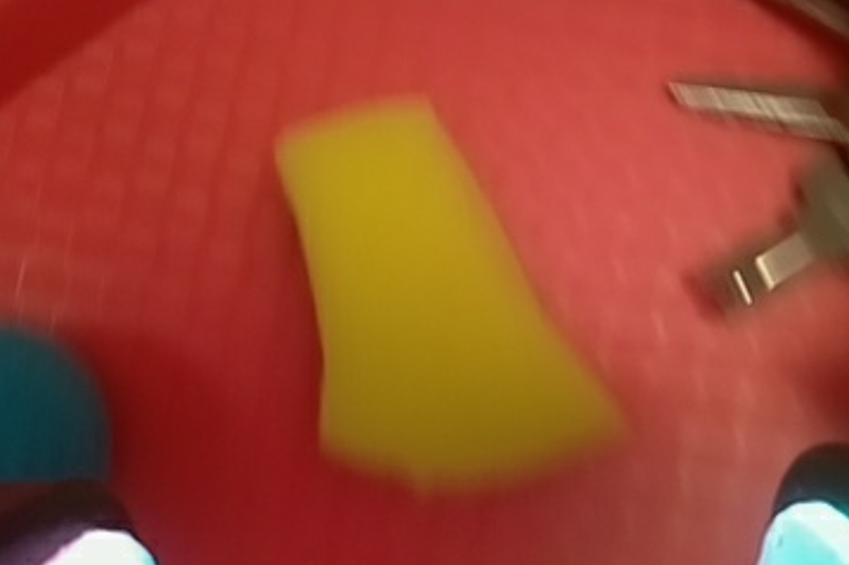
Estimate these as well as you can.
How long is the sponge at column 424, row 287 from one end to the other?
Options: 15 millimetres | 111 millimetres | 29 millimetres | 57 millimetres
57 millimetres
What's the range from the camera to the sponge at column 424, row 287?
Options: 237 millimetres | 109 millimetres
109 millimetres
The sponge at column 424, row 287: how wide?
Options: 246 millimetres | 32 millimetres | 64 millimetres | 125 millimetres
32 millimetres
